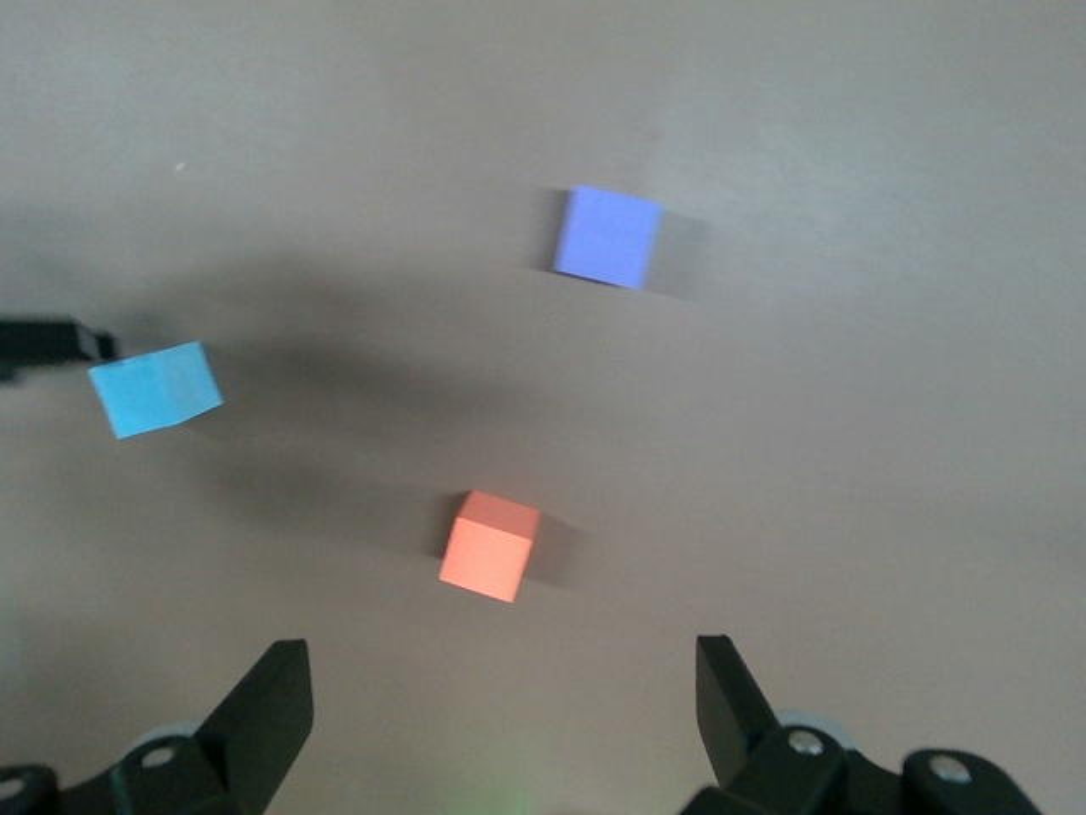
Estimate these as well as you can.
- Suppose the orange block at pixel (492,539) slid a tiny bit right within the picture. Would its on-screen distance from the blue block at pixel (153,391) grow?
- Yes.
- Which is horizontally closer to the image's right edge, the blue block at pixel (153,391) or the orange block at pixel (492,539)?
- The orange block.
